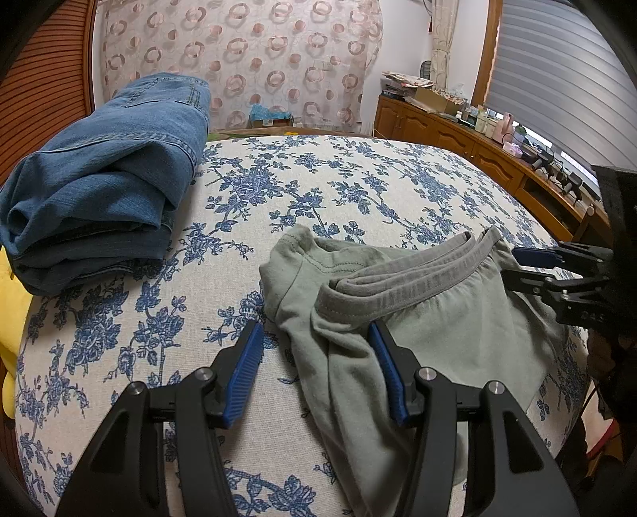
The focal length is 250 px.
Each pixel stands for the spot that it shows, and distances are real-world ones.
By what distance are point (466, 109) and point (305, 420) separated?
2089mm

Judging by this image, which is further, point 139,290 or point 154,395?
point 139,290

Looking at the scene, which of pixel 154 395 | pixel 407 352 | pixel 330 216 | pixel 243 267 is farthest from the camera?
pixel 330 216

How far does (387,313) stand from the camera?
11.4cm

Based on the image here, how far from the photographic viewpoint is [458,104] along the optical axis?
4.256 feet

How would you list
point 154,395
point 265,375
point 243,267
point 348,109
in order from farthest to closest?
point 348,109 → point 243,267 → point 265,375 → point 154,395

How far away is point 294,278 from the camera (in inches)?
4.84

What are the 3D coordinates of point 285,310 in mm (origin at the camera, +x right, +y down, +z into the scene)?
(-14, 22, 112)

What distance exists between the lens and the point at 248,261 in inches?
6.24

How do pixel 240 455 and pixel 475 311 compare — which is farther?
pixel 475 311

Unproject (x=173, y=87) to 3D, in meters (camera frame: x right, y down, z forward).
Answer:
(-0.174, -0.215, 0.201)

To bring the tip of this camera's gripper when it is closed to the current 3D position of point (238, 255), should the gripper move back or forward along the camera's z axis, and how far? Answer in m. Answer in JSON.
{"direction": "forward", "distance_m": 0.031}

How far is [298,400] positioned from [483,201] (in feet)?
1.165

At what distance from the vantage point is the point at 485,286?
0.471 feet

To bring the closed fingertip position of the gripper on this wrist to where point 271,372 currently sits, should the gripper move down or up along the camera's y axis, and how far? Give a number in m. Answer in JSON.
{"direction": "down", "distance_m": 0.019}

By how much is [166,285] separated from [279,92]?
78.85 inches

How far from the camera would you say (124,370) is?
92 mm

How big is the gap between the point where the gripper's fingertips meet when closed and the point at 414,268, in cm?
6.8

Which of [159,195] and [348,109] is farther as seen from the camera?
[348,109]

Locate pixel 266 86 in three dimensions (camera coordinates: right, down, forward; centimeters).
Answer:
(-39.4, -138.2, 151.3)

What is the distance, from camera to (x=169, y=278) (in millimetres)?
139

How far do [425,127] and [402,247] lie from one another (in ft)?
5.790

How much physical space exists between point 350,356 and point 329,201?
15.5 centimetres

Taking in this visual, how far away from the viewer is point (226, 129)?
166.6 cm

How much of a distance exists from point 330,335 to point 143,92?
33.1 cm

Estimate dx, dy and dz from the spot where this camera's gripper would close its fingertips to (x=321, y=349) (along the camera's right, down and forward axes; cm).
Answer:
(0.2, 0.3, -2.8)

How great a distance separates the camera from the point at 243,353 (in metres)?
0.089
